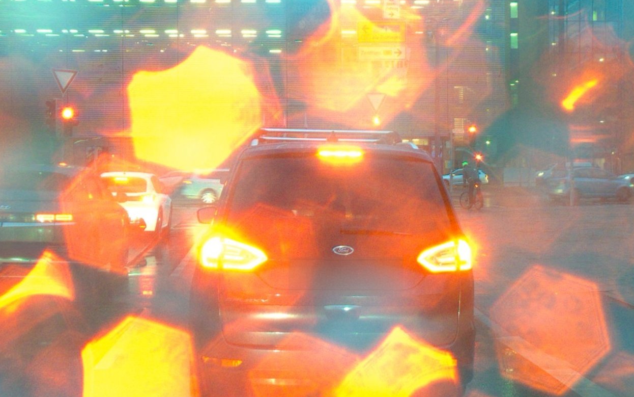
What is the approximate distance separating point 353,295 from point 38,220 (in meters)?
6.21

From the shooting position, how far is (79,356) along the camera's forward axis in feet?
32.2

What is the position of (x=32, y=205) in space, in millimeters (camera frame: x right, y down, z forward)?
(-3372, 78, 9770)

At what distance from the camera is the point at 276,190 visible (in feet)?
15.8

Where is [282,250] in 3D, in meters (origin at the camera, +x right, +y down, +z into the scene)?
(-0.20, 0.29, 4.78)

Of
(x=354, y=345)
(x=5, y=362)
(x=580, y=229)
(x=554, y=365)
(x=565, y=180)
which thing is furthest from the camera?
(x=565, y=180)

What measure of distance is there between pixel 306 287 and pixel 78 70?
74.1ft

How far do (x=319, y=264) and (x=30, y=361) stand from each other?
6126 millimetres

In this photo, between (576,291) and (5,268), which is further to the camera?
(576,291)

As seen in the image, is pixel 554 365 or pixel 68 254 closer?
pixel 554 365

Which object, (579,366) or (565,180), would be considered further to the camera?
(565,180)

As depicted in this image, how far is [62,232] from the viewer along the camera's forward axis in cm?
982

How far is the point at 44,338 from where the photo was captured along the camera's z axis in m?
9.70

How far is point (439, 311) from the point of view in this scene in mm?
4715

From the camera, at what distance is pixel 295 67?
27.0 m

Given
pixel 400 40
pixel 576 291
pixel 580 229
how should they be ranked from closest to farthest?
pixel 576 291 < pixel 580 229 < pixel 400 40

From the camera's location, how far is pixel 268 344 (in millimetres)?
4732

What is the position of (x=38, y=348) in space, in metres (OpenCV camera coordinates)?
(-3.26, 1.67, 9.72)

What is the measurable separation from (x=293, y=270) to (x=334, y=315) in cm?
33

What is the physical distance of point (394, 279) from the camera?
15.4 ft

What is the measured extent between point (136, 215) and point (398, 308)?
44.9 ft

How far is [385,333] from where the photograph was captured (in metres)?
4.66

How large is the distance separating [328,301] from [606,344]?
13.5 feet
